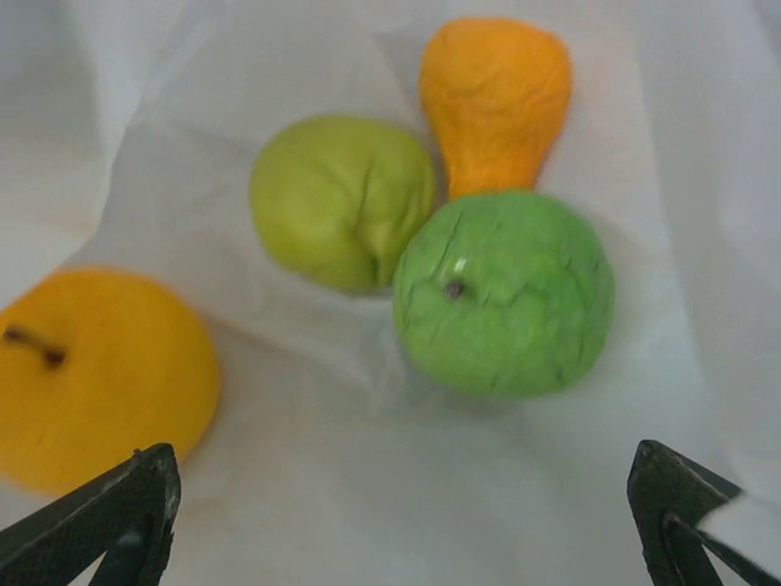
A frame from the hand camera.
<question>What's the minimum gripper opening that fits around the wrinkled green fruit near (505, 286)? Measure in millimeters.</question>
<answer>Probably around 70 millimeters.</answer>
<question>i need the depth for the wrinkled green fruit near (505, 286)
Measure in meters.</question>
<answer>I'd say 0.137 meters.</answer>
